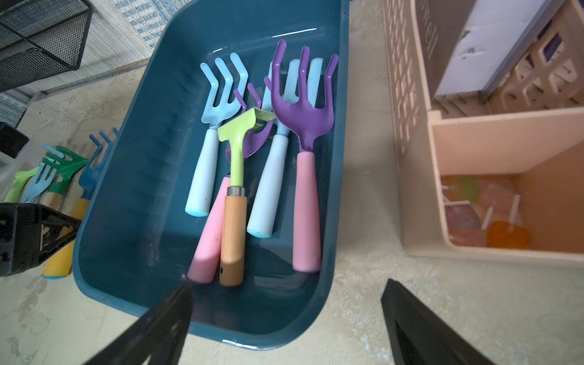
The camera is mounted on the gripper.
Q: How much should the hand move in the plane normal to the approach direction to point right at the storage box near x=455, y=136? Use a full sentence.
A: Aiming the tool tip at the storage box near x=455, y=136 without moving forward requires 9.7 cm right and 5.6 cm up.
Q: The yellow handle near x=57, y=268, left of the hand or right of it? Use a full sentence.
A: To bring the tool in line with the yellow handle near x=57, y=268, nudge it left.
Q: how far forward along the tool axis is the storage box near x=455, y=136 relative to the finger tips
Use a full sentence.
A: The along-axis distance from the fingertips to the storage box near x=455, y=136 works out to 5.7 cm.
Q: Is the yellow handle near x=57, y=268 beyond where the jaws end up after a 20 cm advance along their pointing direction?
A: Nope.
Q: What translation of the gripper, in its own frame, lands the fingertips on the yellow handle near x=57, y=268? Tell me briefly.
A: It's 31.3 cm left, 13.3 cm down and 13.2 cm forward.
